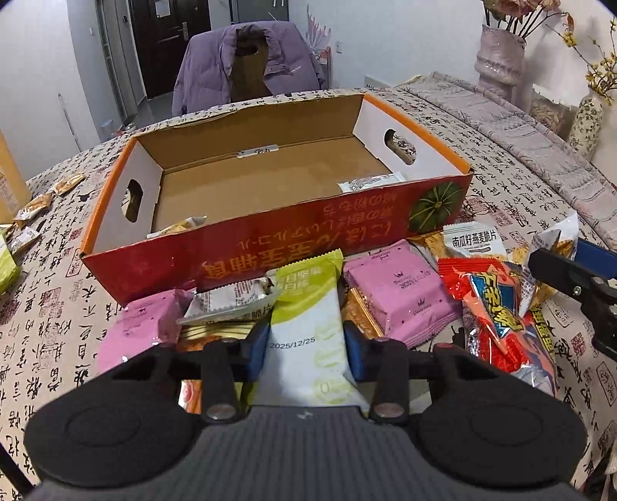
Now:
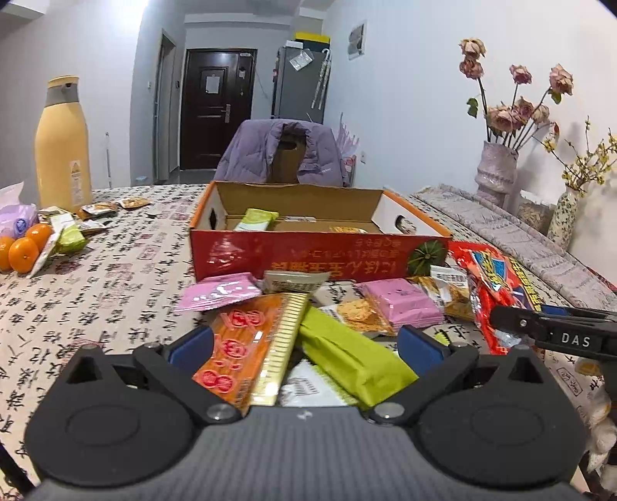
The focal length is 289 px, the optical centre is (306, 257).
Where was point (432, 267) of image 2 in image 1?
[445, 226]
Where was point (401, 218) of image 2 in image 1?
[392, 133]
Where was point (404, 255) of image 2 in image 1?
[403, 210]
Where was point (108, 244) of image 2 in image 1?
[40, 260]
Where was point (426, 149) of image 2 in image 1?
[410, 33]
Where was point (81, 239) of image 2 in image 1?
[13, 268]
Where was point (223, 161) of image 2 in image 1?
[178, 85]
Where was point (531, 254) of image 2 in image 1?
[556, 168]
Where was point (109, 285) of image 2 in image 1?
[43, 330]
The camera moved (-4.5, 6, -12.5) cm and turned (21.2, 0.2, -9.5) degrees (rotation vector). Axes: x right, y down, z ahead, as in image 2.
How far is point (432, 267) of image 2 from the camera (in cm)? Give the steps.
In image 1: (445, 226)
Lens distortion: too large to triangulate
Depth ~ 32.7 cm
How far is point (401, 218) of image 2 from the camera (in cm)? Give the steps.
In image 1: (392, 133)
Lens distortion: too large to triangulate
Depth ~ 47.0 cm
